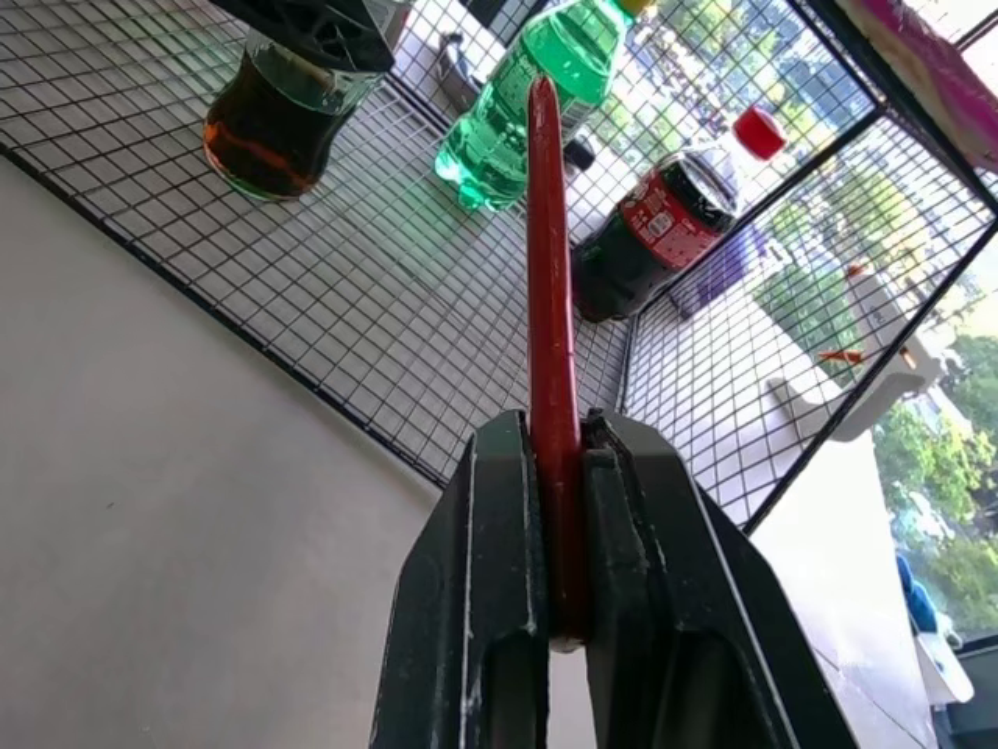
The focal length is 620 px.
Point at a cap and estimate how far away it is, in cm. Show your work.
Location: (757, 131)
Endpoints: (742, 115), (778, 152)
Size in pixels = sqrt((778 - 742)^2 + (152 - 115)^2) = 52 px
Real size: about 2.8 cm
Depth = focal length * real size / size in pixels = 620 * 2.8 / 52 = 33.4 cm
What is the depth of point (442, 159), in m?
0.375
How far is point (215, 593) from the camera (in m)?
0.178
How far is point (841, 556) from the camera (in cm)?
46.1
